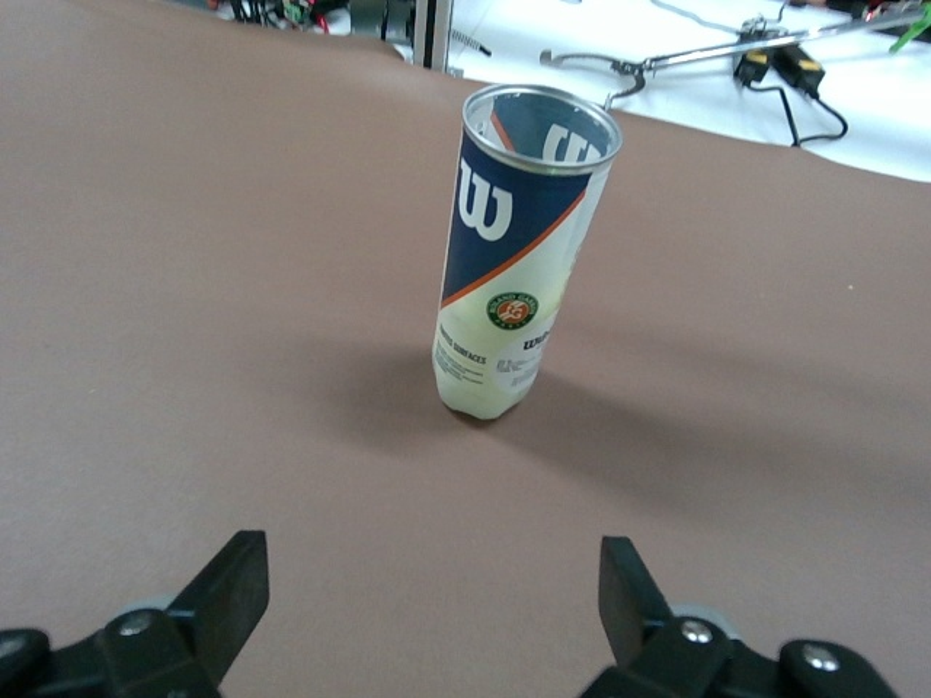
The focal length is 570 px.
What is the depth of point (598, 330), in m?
0.471
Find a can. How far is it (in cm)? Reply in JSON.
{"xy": [534, 224], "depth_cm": 26.5}
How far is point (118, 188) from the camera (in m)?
0.503
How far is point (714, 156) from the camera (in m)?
0.687
